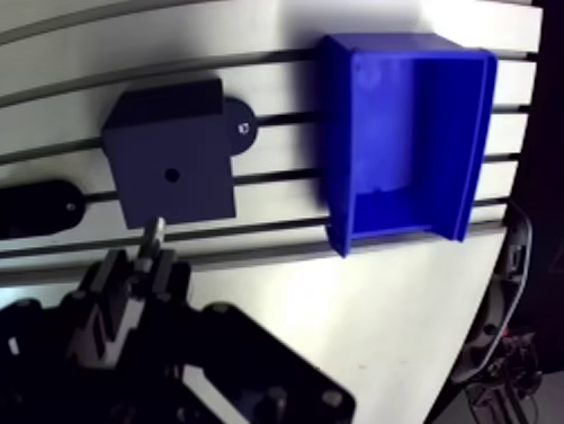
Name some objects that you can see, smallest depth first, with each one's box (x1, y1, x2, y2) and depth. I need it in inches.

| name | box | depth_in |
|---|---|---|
| black box with hole | [102, 80, 235, 229] | 10.1 |
| blue plastic bin | [317, 34, 496, 256] | 12.7 |

